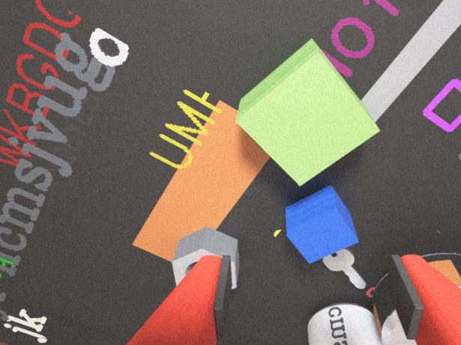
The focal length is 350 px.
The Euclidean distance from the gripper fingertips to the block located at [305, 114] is 7.4 centimetres.
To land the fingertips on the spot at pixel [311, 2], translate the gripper 0.7 centimetres right, 6.9 centimetres up and 9.6 centimetres forward.
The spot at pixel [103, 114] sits 14.3 centimetres from the gripper's fingertips.
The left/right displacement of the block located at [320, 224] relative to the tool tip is 1.6 centimetres right.
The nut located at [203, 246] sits 11.9 centimetres from the gripper's fingertips.
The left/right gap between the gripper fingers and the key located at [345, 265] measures 3.9 centimetres right.
